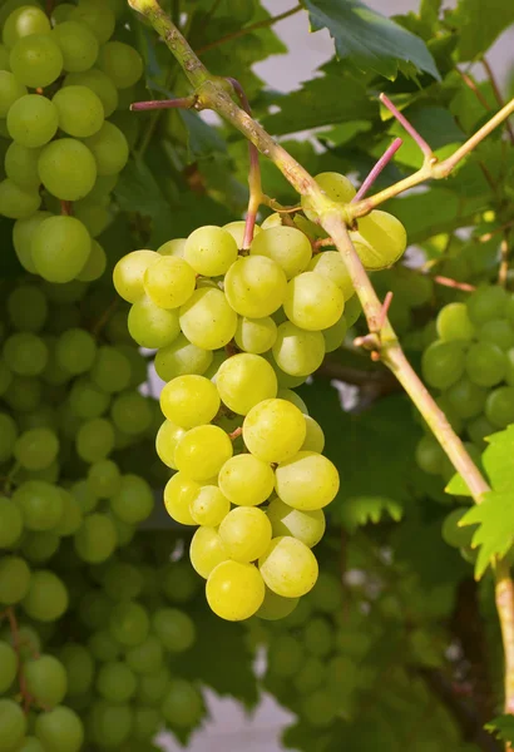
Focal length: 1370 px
Operator: From the camera, how far is the grape bunch at (248, 395)?
Options: 806 mm | 463 mm
Robot: 463 mm
Operator: How long is the grape bunch at (248, 395), measured along its longest visible side?
Options: 135 mm | 41 mm | 61 mm | 91 mm
Robot: 135 mm
